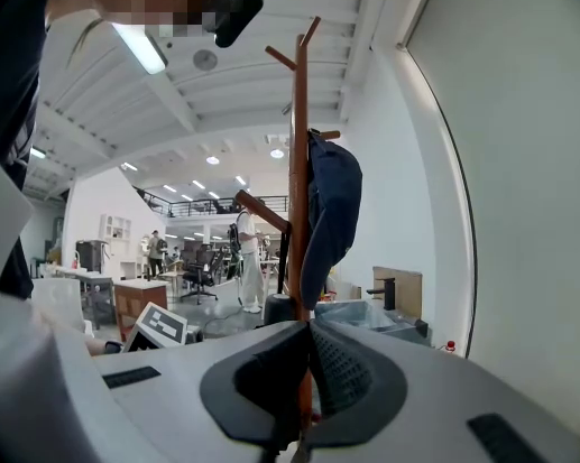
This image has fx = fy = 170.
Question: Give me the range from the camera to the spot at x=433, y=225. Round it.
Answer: 60 centimetres

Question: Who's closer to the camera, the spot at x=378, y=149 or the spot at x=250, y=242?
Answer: the spot at x=378, y=149

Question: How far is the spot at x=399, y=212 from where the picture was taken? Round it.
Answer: 89 centimetres

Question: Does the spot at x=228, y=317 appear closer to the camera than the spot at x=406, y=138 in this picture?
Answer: no

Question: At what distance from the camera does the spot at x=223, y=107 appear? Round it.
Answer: 194 centimetres

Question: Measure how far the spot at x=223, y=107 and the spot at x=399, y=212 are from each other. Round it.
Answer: 243 centimetres

